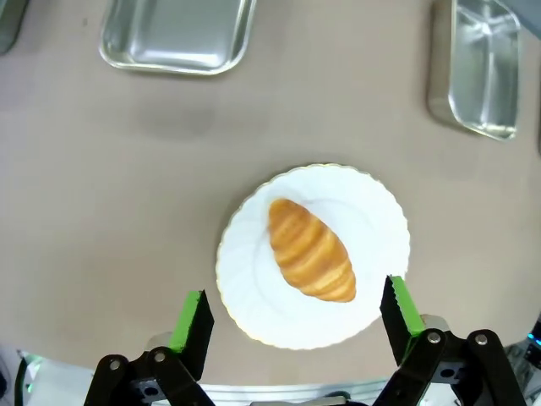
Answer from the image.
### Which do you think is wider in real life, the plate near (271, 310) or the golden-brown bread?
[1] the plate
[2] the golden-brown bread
[1] the plate

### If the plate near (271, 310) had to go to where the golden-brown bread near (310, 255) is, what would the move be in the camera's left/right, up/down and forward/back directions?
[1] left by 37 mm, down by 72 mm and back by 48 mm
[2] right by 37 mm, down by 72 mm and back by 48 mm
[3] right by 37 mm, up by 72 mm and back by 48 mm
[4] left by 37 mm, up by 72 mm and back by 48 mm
[3] right by 37 mm, up by 72 mm and back by 48 mm

